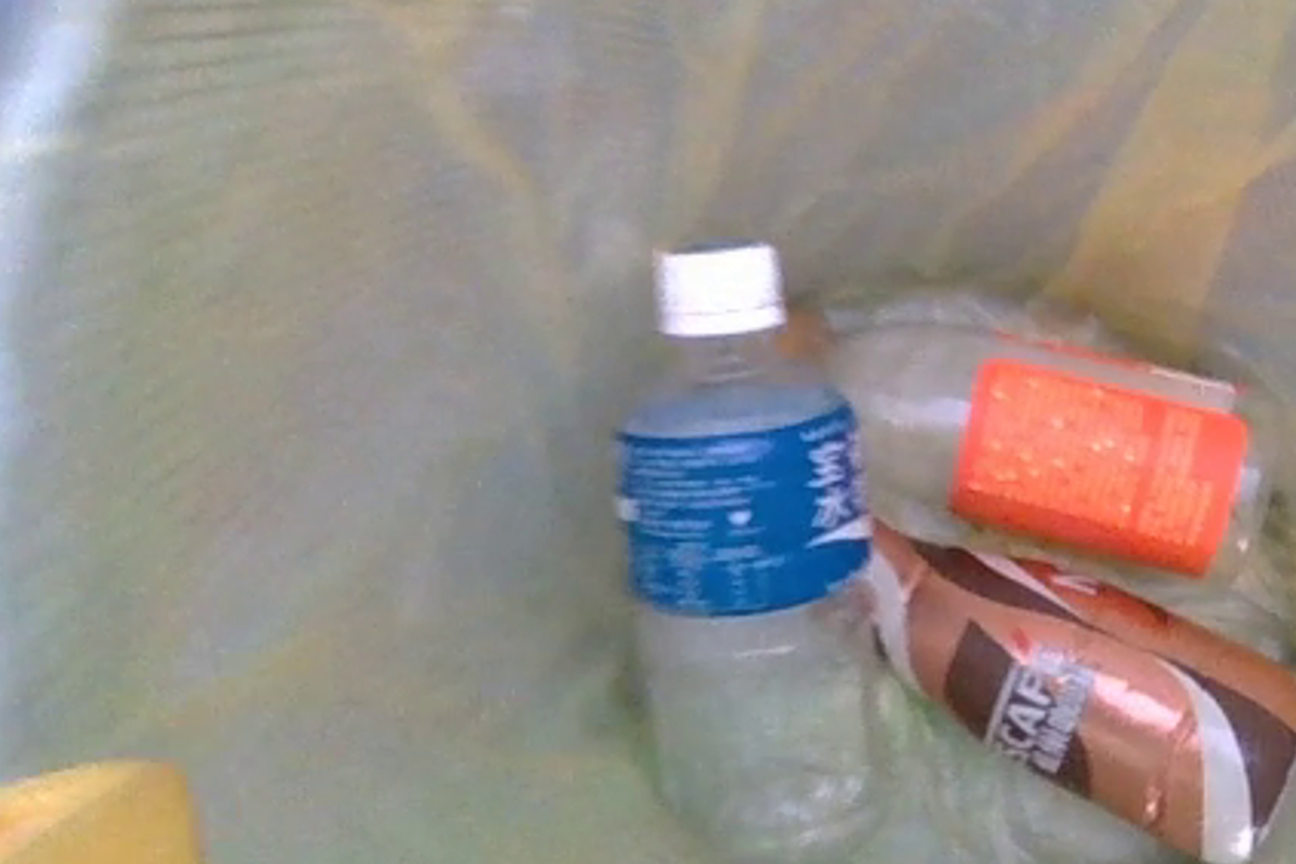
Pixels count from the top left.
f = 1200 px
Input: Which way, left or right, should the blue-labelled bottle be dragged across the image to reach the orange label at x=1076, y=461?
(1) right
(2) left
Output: (1)
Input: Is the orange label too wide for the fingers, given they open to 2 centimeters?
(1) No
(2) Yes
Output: (2)
